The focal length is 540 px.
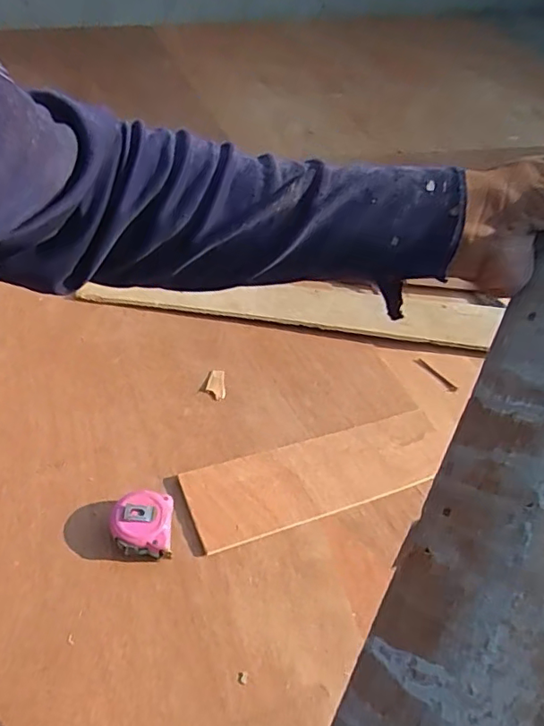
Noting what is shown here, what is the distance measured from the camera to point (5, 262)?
0.295 metres

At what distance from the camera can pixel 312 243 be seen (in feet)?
1.077

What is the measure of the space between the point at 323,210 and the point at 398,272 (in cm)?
6.4

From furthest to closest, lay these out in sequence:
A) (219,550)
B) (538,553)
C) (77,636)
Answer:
(219,550) → (77,636) → (538,553)

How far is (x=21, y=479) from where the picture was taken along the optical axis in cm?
59.4

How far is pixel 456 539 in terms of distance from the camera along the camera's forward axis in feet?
1.051

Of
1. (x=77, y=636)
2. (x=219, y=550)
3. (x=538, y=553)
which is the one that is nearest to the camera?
(x=538, y=553)

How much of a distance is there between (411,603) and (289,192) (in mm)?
250

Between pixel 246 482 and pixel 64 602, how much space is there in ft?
0.766

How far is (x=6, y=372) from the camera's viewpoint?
700 mm

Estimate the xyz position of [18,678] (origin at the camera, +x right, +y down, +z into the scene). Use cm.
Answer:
(-23.4, 28.9, 46.1)

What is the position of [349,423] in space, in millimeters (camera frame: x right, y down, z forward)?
(96, 82, 719)

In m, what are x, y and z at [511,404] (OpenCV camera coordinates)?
(0.137, 0.025, 0.332)

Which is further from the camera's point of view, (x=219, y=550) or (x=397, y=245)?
(x=219, y=550)

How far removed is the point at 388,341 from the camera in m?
0.829

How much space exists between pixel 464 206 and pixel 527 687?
0.252 metres

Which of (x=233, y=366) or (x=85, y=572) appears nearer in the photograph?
(x=85, y=572)

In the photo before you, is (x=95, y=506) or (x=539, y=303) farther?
(x=95, y=506)

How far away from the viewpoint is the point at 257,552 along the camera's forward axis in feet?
1.894

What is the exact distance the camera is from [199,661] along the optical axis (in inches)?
19.54

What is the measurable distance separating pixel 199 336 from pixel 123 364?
12.3 cm

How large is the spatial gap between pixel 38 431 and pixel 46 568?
0.180m

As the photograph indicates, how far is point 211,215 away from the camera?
1.018ft
